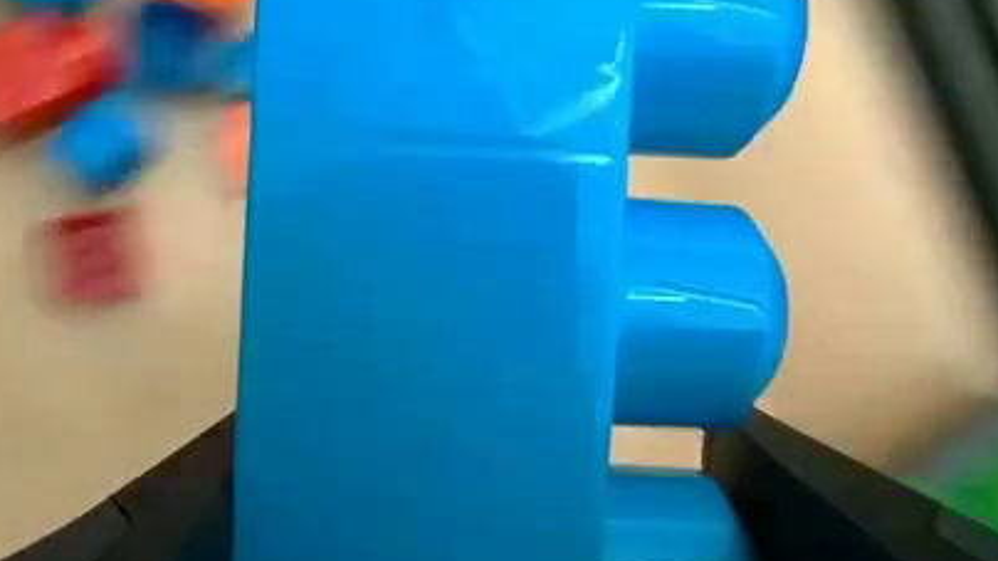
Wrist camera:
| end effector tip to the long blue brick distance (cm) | 4.0 |
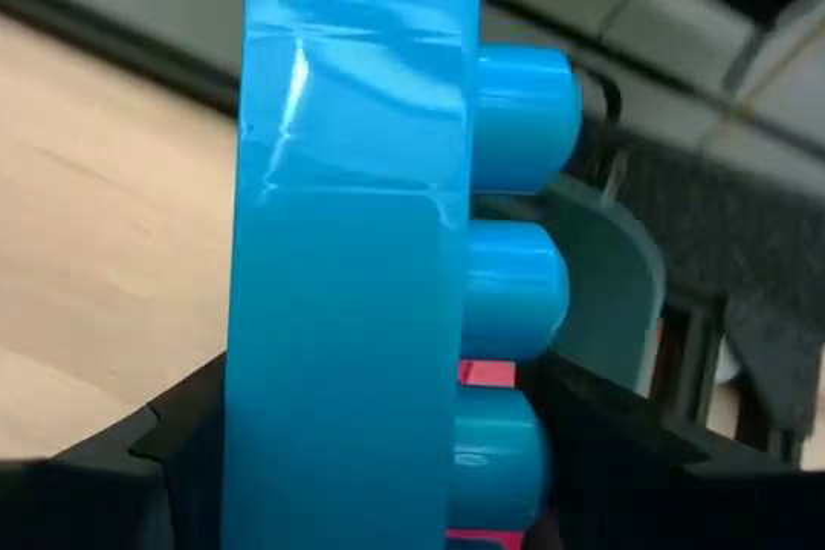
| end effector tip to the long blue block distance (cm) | 4.1 |
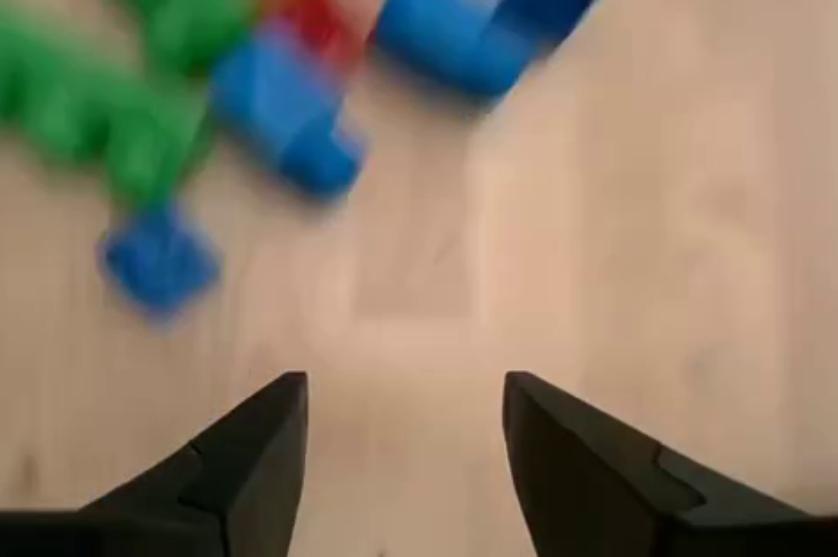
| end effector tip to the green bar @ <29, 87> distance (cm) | 17.4 |
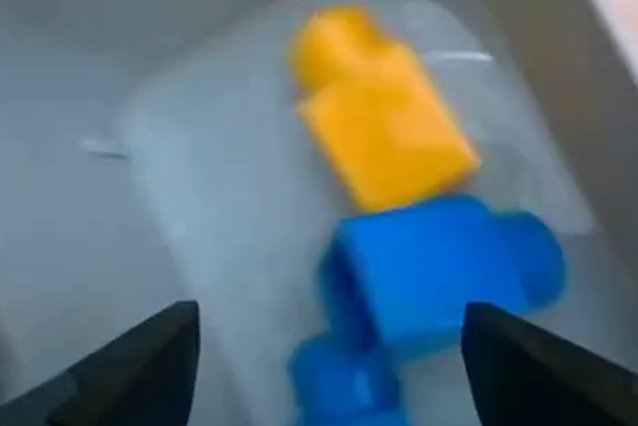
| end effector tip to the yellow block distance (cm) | 5.7 |
